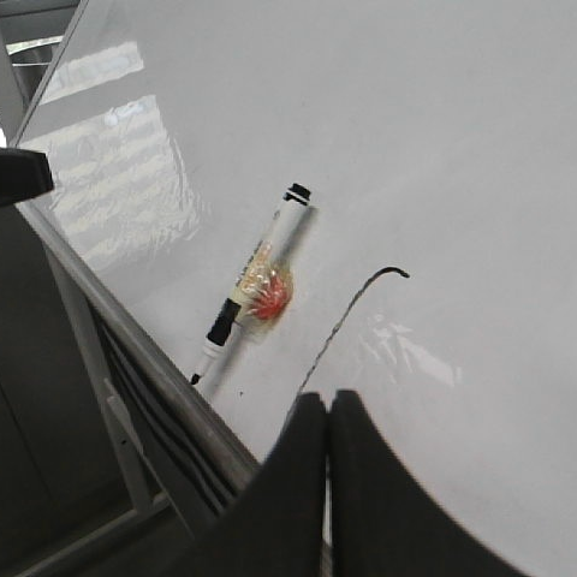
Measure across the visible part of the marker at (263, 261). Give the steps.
True size: about 13.6 cm
Edge pixels: (197, 382), (304, 189)
Size in pixels = sqrt((304 - 197)^2 + (382 - 189)^2) = 221 px
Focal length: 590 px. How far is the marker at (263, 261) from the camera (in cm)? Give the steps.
Distance = focal length * true size / size in pixels = 590 * 13.6 / 221 = 36.3 cm
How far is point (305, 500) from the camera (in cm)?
7.6
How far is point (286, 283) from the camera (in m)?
0.359
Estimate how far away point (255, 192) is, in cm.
40.7
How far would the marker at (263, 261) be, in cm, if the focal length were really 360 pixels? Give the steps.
Distance = focal length * true size / size in pixels = 360 * 13.6 / 221 = 22.2 cm
